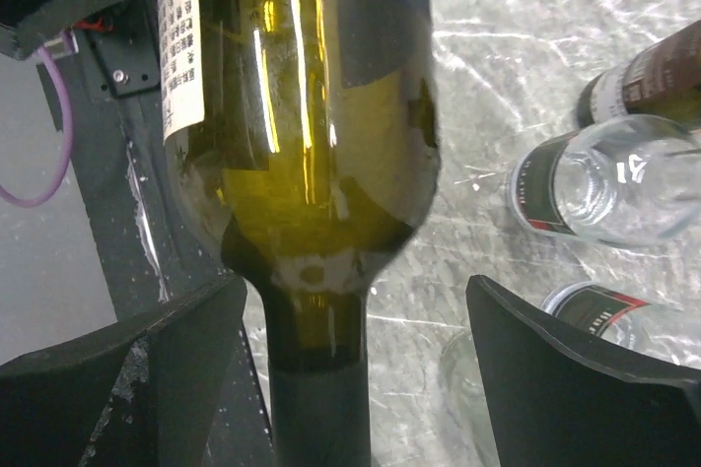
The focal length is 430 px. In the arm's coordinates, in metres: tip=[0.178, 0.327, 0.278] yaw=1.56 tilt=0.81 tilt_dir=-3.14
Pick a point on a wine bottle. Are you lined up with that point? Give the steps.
Wine bottle: at (298, 93)
Spot straight below the gripper: (352, 282)
Offset right in the image ≈ -0.010 m
Offset up in the image ≈ 0.051 m
Image right, in the arm's axes = (cos(yaw), sin(yaw)) = (cos(1.56), sin(1.56)) = (0.011, 1.000)
Image up, in the arm's axes = (-sin(yaw), cos(yaw)) = (-1.000, 0.011)
Move = offset right × image right + offset up × image up = -0.010 × (0.011, 1.000) + 0.051 × (-1.000, 0.011) = (-0.051, -0.009) m
New position = tip + move = (0.178, 0.327) + (-0.051, -0.009) = (0.127, 0.318) m
Length of the move = √((-0.051)² + (-0.009)²) = 0.052 m
Lined up (within 0.02 m)? 0.052 ≥ 0.02, so no
